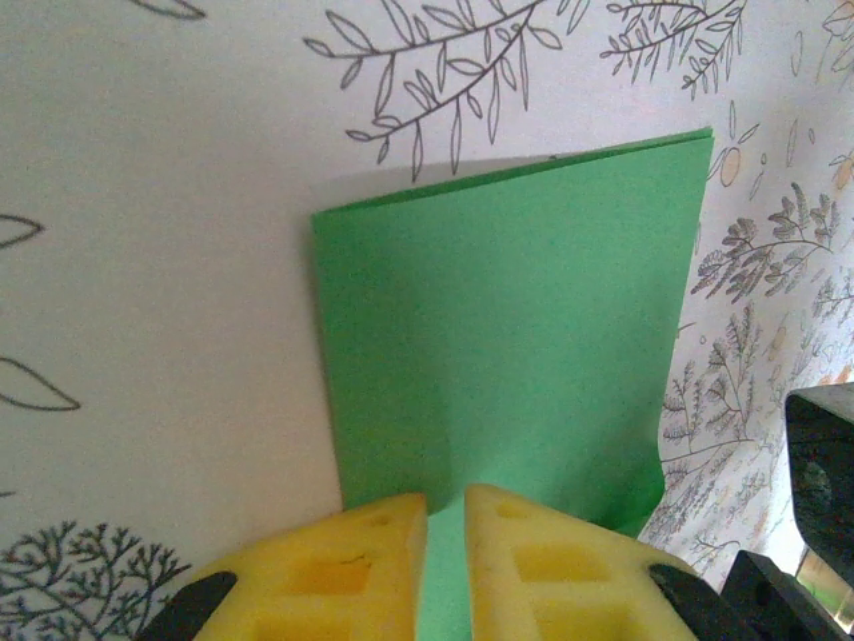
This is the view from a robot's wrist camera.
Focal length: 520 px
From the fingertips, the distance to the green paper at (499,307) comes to 0.038 m.
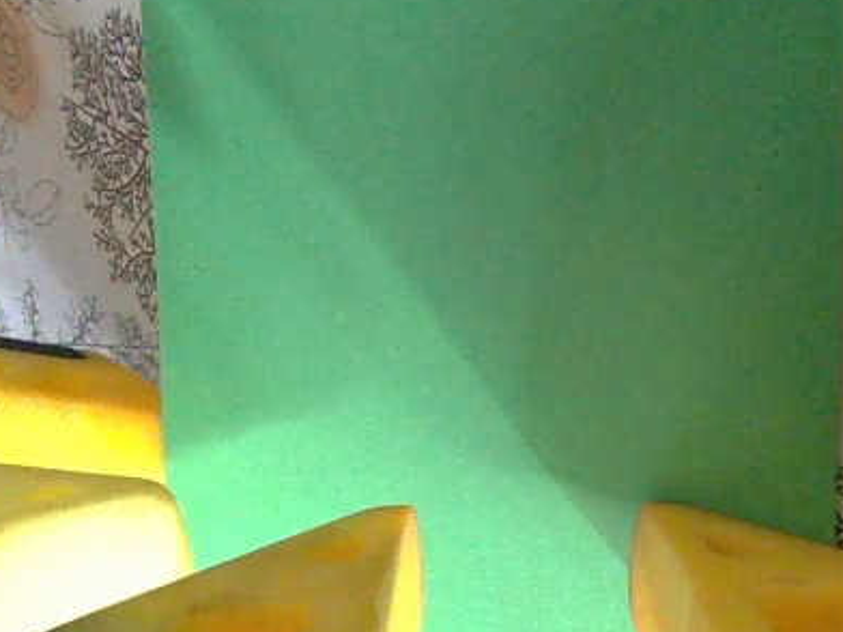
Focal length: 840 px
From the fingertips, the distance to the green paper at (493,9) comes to 0.058 m.
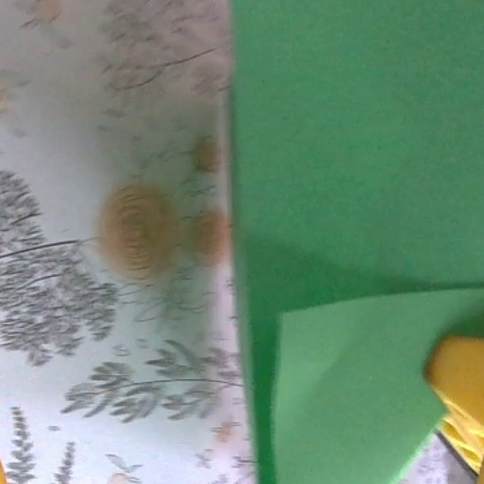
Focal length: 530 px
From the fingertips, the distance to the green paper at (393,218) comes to 0.090 m.
